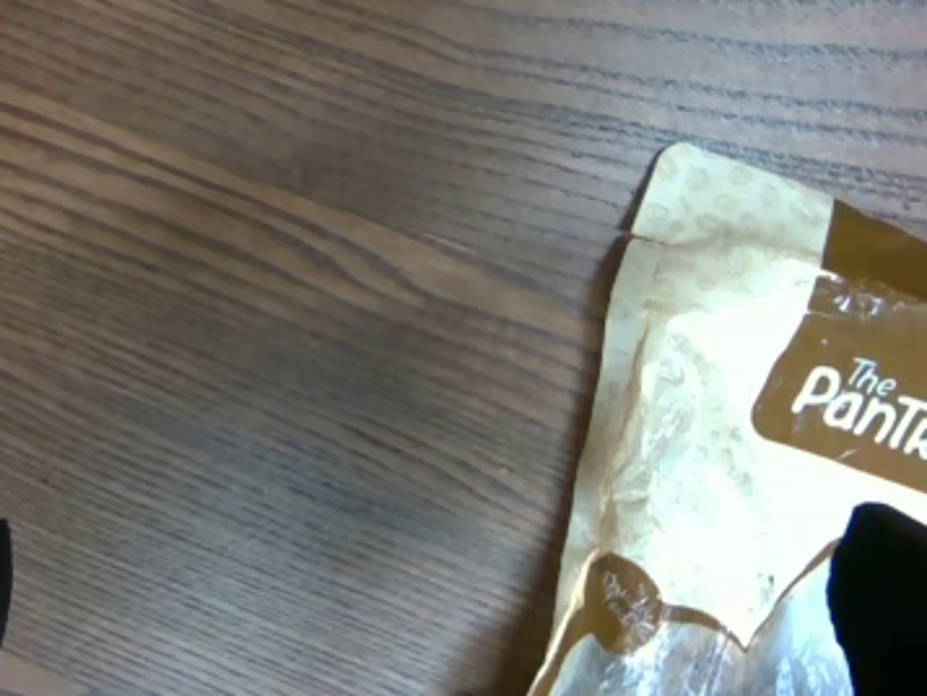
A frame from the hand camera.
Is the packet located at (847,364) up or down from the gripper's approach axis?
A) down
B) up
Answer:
A)
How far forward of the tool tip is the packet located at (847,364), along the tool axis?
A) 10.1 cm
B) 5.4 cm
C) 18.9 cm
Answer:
A)
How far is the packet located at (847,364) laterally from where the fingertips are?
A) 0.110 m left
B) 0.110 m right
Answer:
B)
